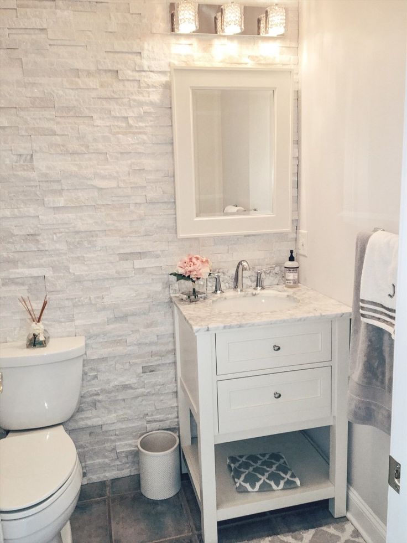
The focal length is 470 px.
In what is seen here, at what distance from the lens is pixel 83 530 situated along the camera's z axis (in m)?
1.94

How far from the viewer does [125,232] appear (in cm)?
211

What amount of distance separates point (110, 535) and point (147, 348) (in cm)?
79

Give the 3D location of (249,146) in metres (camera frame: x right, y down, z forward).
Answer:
(0.21, -0.58, 2.16)

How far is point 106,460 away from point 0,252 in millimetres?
1102

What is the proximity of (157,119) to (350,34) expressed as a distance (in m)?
0.84

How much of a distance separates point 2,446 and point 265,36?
6.68ft

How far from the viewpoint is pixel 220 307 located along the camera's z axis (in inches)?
83.4

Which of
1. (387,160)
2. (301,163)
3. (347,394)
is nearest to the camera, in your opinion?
(387,160)

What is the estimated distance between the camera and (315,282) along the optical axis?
216cm

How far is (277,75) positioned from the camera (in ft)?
6.91

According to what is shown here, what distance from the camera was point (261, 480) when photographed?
194 cm

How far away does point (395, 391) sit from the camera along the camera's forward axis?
0.70 m

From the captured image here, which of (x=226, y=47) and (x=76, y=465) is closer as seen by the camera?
(x=76, y=465)

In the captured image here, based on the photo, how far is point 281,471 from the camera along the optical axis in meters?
2.00

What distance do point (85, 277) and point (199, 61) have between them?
3.55 feet

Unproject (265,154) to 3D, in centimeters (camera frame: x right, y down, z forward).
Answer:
(29, -55, 218)

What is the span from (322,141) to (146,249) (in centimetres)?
91

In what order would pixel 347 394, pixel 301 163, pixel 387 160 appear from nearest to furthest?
pixel 387 160 → pixel 347 394 → pixel 301 163

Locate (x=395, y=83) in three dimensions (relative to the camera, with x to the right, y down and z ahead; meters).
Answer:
(0.61, -0.60, 1.49)

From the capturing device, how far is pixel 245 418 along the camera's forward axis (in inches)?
69.5

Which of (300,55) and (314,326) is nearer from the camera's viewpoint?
(314,326)
